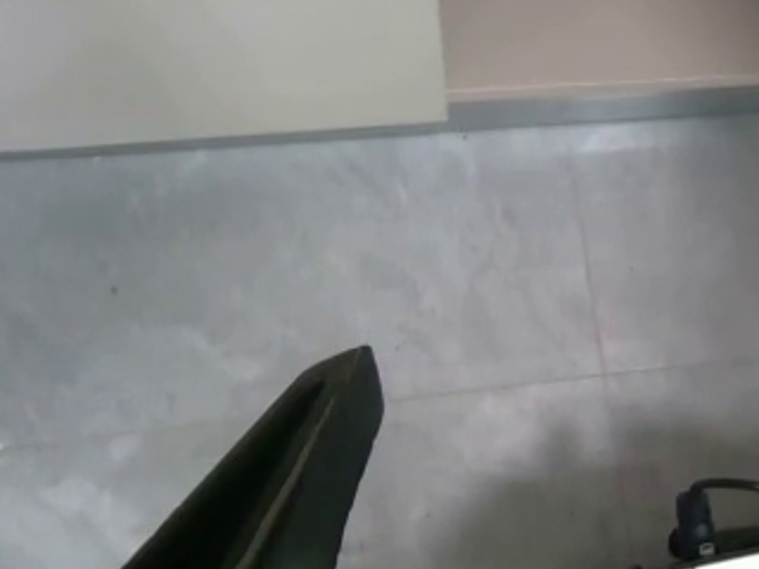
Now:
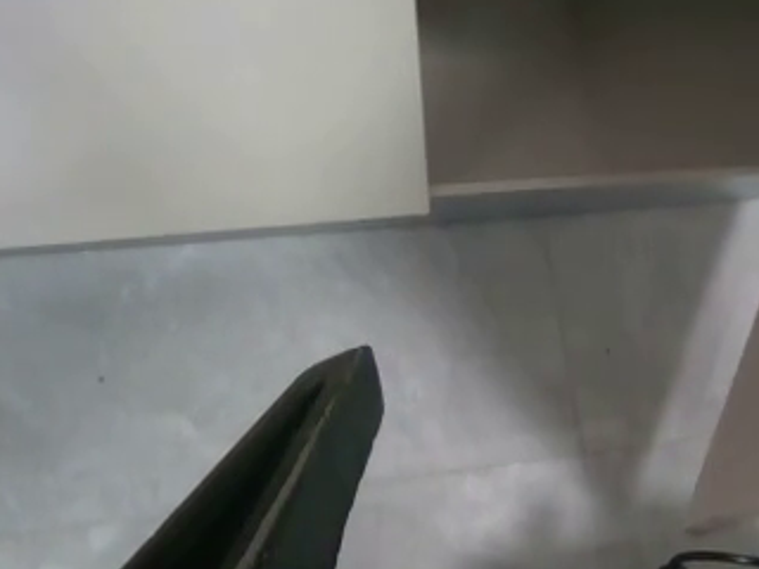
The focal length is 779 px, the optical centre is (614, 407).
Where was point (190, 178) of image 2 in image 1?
[195, 78]
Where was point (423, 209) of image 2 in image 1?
[440, 117]
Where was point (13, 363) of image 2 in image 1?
[25, 272]
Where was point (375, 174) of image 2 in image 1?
[390, 75]
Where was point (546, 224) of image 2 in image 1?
[570, 132]
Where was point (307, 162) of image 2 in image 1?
[316, 61]
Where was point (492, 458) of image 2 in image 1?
[511, 378]
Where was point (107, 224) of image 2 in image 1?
[111, 126]
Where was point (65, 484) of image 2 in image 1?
[83, 396]
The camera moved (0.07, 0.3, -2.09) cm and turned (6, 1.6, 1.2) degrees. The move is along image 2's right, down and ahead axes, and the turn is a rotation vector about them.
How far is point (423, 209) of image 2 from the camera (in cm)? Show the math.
Same point in image 1: (440, 117)
Lens distortion: small
With the camera's turn undone = (440, 117) rotated by (-6, -1.6, -1.2) degrees = (418, 209)
Disparity in x = 418 - 423 = -5 px, too small to triangulate
Estimated depth ~ 70.7 cm
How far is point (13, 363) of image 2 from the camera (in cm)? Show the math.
Same point in image 1: (25, 272)
Lens distortion: too large to triangulate
Estimated depth ~ 71.2 cm
